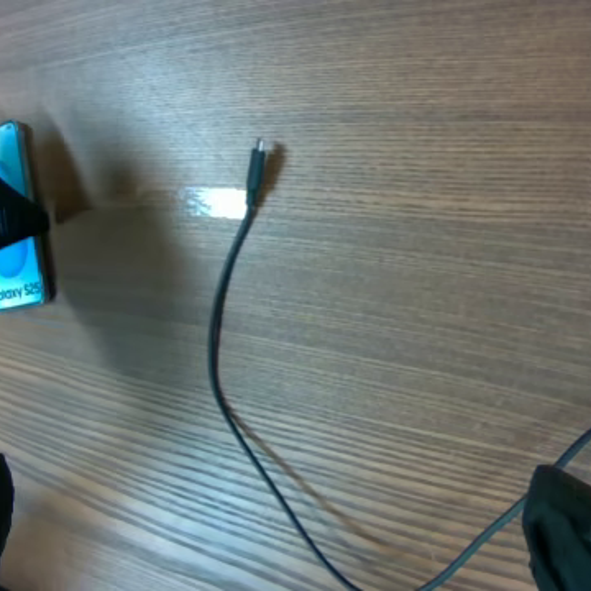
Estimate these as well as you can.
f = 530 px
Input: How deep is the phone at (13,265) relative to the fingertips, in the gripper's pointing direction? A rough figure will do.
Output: About 13 in, forward only.
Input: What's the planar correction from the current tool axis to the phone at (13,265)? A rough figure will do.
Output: It's 8 in left and 3 in down in the gripper's frame.
